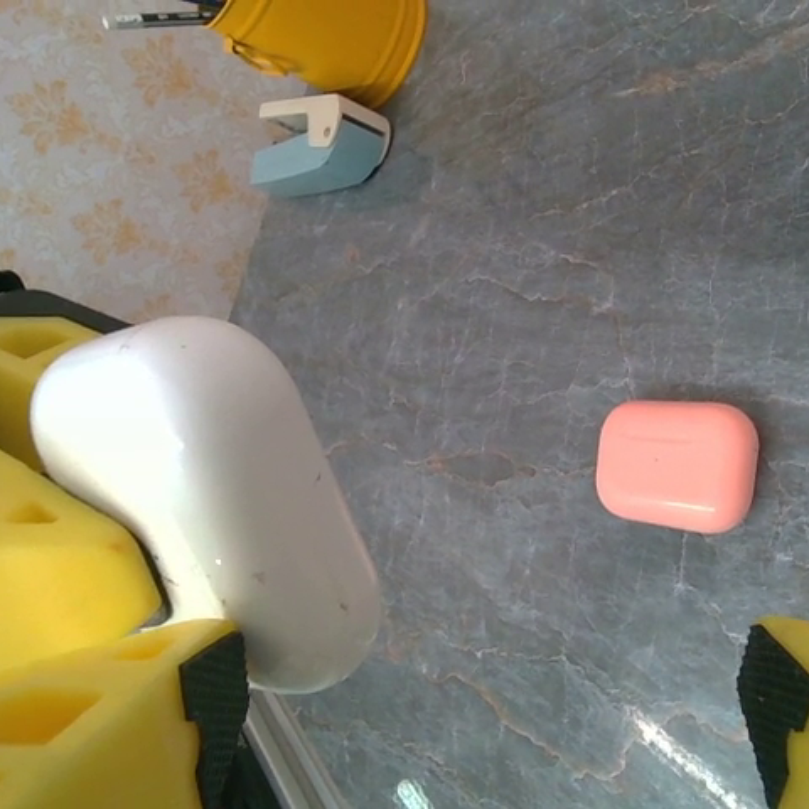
Turned upside down by a half turn, would the image show the white case at (199, 489) in its left half? No
Drag the white case at (199, 489) horizontally toward the nearest side edge of the frame. Which of its sides is at the front, right or left? Left
